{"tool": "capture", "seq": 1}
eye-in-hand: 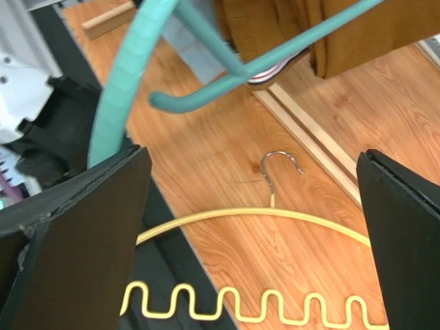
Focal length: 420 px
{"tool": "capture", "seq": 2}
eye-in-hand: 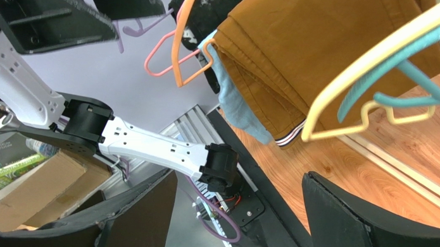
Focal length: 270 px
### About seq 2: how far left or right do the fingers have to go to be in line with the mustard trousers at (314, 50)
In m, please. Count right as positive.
0.101

